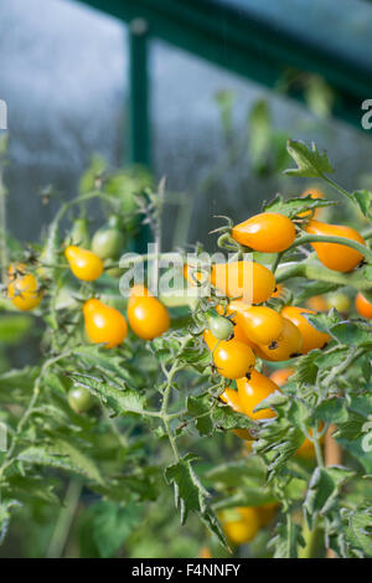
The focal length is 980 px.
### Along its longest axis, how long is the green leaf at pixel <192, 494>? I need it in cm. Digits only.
6.3

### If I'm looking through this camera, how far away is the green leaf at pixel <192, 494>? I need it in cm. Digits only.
65.2

